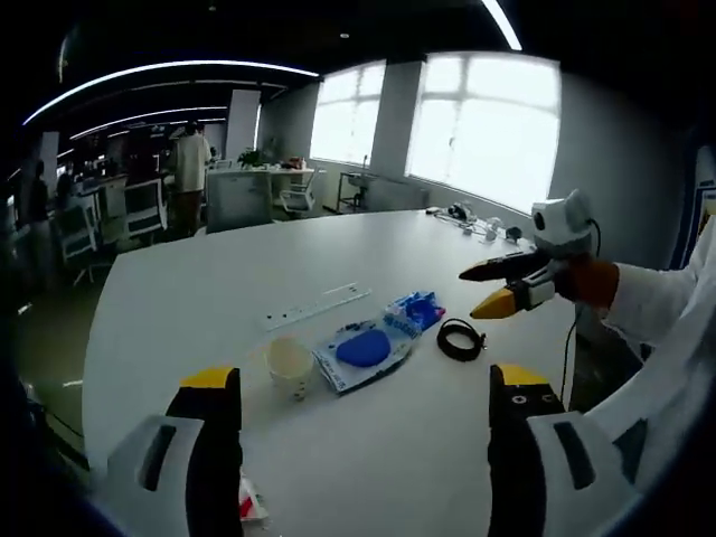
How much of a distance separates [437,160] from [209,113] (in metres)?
5.58

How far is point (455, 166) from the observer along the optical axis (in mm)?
2343

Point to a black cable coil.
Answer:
(460, 339)

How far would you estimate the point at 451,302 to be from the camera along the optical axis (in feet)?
2.01

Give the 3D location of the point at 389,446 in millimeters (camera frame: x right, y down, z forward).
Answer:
(35, 250, 254)

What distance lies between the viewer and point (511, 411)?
2.50 inches

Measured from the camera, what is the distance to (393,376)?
37.5 centimetres

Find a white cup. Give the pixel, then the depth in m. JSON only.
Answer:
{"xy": [289, 364], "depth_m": 0.294}

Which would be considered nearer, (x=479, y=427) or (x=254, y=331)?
(x=479, y=427)

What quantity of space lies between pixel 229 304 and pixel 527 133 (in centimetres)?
263.9

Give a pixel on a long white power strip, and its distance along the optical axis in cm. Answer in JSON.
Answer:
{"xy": [319, 307], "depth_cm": 52.1}

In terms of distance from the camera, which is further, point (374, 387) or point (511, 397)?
point (374, 387)

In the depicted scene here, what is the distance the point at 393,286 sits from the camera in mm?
649

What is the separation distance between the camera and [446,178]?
246.7cm

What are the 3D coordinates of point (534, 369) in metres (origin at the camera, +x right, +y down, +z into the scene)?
(0.385, 0.235, 0.395)

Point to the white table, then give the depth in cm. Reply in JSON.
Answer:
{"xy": [201, 291], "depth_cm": 48.2}

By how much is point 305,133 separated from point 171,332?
4894 millimetres

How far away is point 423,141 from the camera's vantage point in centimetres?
254.2

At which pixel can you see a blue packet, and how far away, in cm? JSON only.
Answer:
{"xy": [414, 313], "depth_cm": 52.7}

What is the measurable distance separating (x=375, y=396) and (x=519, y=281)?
27.0 centimetres

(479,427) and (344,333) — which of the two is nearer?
(479,427)

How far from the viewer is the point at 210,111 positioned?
396.7cm

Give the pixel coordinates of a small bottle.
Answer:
(248, 506)
